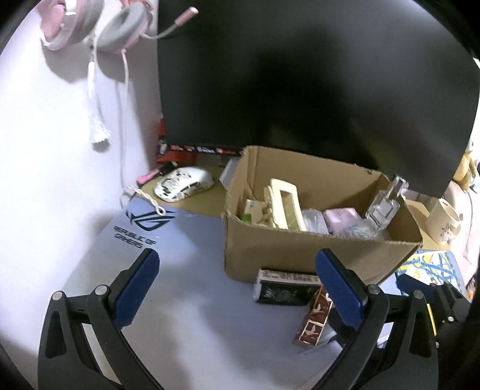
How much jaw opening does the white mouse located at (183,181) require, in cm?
6 cm
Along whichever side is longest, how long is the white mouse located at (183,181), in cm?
11 cm
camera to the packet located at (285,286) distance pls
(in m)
0.16 m
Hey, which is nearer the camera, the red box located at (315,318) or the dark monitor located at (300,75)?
The red box
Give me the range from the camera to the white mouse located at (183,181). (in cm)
32 cm
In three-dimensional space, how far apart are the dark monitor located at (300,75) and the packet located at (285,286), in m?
0.24 m
